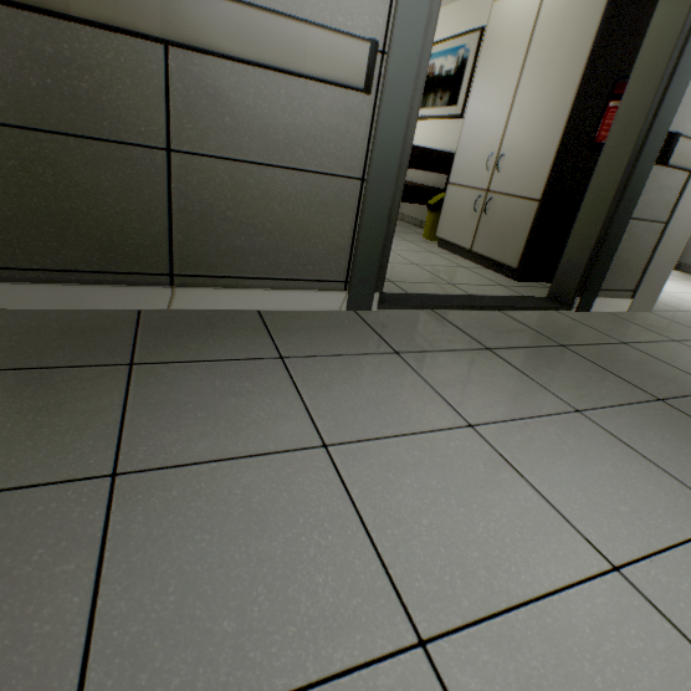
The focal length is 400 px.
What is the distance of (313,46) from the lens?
57.3 inches

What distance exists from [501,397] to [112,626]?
4.27 ft

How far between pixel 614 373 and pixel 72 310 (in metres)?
2.38

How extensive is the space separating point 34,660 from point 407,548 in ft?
2.07

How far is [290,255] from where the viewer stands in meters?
1.84

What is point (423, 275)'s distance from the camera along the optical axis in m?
3.01

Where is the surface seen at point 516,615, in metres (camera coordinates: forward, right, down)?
(0.75, 0.32, 0.50)

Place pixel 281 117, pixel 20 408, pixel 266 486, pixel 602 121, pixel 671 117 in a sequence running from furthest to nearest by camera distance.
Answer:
pixel 602 121, pixel 671 117, pixel 281 117, pixel 20 408, pixel 266 486

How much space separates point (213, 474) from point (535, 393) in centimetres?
123

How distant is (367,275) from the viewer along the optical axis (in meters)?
2.00

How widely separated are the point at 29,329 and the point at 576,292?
9.78 ft

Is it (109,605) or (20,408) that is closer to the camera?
(109,605)

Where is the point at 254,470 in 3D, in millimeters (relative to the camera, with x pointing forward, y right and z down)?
(970, -221, 300)

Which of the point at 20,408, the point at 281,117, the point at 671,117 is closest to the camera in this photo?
the point at 20,408

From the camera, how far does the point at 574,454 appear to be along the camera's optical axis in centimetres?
124

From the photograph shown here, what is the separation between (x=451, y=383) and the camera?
153 centimetres

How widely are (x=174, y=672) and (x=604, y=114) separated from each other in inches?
133

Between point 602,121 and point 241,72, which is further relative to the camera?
point 602,121

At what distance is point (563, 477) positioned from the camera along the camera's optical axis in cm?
113

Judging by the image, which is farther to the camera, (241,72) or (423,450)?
(241,72)

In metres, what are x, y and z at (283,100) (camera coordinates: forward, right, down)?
(1.54, -0.24, -0.97)

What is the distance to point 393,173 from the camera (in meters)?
1.81

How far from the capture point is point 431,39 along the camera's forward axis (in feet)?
5.34
